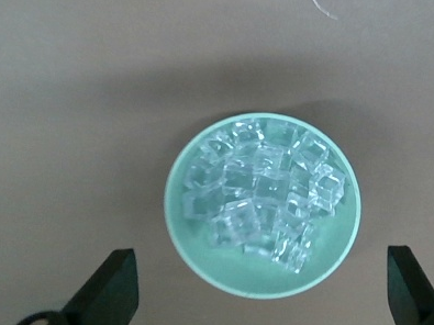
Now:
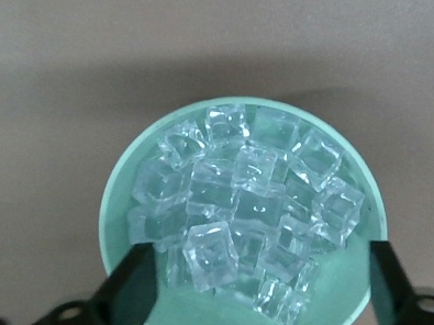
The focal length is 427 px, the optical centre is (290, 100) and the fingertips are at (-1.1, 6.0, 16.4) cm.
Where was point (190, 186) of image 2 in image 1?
[224, 174]
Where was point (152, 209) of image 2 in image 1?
[198, 192]
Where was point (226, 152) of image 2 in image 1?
[248, 150]
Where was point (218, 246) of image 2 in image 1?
[246, 215]
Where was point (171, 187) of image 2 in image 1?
[211, 176]
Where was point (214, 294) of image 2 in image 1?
[244, 252]
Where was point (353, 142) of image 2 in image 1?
[338, 139]
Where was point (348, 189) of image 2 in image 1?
[334, 172]
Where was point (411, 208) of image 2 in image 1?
[383, 184]
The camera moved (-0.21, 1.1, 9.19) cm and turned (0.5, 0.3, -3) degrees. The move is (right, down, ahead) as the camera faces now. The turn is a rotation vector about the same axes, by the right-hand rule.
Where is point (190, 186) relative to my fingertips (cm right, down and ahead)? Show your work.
Match in image 1: (224, 174)
Lens distortion: small
Corrected for the turn = (224, 174) rotated by (-0.5, -0.3, 3) degrees = (218, 174)
Shift in x = 218 - 190 = 28 px
Pixels from centre = 218 - 290 = -72 px
Depth = (focal length * move right - pixels from centre * move ahead) / shift = (427 * (-0.21) - (-72) * 9.19) / 28 = (-89.67 - (-661.68)) / 28 = 572.01 / 28 = 20.4 cm
Right of the camera = (x - centre x) * depth / focal length = (190 - 290) * 20.4 / 427 = -4.8 cm
Down from the camera = (y - centre y) * depth / focal length = (186 - 100) * 20.4 / 427 = 4.1 cm
From the fingertips = (right, down, depth) - fingertips = (-4.8, 4.1, 20.4) - (-1.1, 6.0, 16.4) = (-3.7, -1.9, 4.0) cm
Between the fingers? no
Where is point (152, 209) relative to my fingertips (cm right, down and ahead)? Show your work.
Match in image 1: (198, 192)
Lens distortion: small
Corrected for the turn = (198, 192) rotated by (-0.5, -0.3, 3) degrees = (191, 191)
Shift in x = 191 - 152 = 39 px
Pixels from centre = 191 - 290 = -99 px
Depth = (focal length * move right - pixels from centre * move ahead) / shift = (427 * (-0.21) - (-99) * 9.19) / 39 = (-89.67 - (-909.81)) / 39 = 820.14 / 39 = 21.0 cm
Right of the camera = (x - centre x) * depth / focal length = (152 - 290) * 21.0 / 427 = -6.8 cm
Down from the camera = (y - centre y) * depth / focal length = (209 - 100) * 21.0 / 427 = 5.4 cm
From the fingertips = (right, down, depth) - fingertips = (-6.8, 5.4, 21.0) - (-1.1, 6.0, 16.4) = (-5.7, -0.6, 4.6) cm
Between the fingers? no
